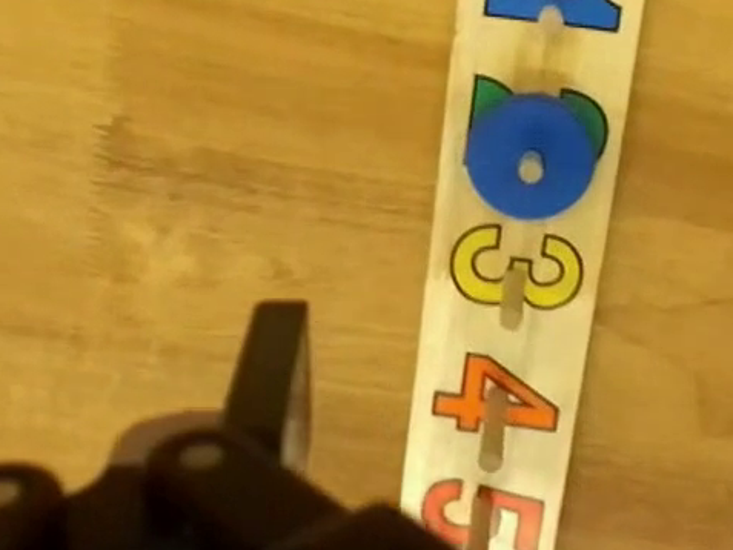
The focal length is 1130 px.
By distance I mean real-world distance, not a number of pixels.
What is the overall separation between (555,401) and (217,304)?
117 millimetres

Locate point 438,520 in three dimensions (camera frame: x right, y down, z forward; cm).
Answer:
(2.5, 8.5, 39.4)

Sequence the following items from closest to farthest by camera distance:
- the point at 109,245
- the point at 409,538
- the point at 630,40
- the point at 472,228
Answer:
the point at 409,538, the point at 630,40, the point at 472,228, the point at 109,245

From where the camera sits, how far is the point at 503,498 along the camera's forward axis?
1.271 ft

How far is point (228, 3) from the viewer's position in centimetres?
34.3

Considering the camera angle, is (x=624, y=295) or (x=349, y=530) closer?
(x=349, y=530)

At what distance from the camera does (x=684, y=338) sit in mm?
361

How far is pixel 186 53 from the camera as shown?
35.1 centimetres

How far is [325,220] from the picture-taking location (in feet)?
1.20

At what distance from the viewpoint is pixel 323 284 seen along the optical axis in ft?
1.22

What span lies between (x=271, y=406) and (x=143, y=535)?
0.02m

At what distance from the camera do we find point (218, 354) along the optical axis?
0.39 metres

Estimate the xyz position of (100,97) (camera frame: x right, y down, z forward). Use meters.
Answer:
(-0.084, -0.057, 0.360)

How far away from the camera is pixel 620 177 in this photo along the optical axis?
345 mm

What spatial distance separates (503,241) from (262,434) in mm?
238

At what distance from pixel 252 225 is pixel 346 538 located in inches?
11.01

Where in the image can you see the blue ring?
[564,160]

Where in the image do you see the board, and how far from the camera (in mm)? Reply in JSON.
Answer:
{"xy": [533, 460], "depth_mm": 381}

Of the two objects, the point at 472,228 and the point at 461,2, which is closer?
the point at 461,2
